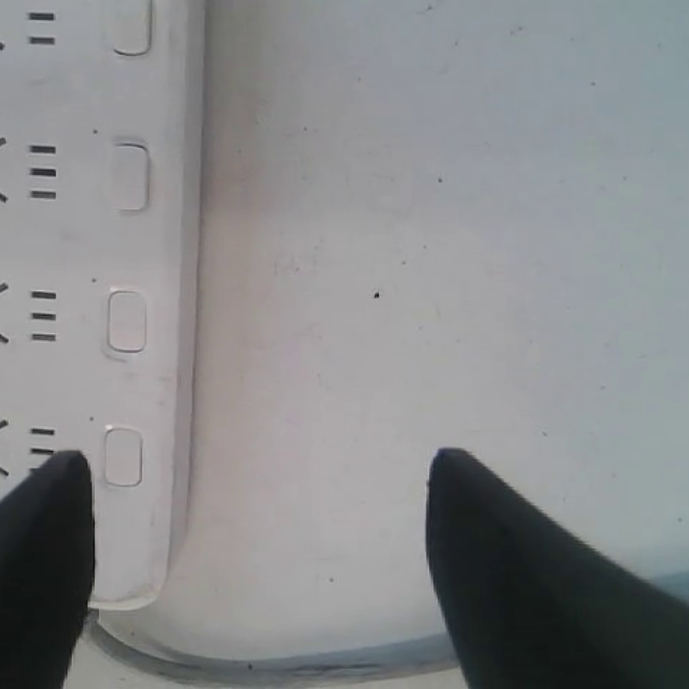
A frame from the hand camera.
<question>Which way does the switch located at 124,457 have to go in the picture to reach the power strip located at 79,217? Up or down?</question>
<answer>up</answer>
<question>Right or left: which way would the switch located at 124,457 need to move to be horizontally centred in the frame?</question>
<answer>right</answer>
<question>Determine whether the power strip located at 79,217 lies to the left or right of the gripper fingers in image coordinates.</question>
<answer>left</answer>
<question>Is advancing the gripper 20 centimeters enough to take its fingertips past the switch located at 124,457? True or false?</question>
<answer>true</answer>
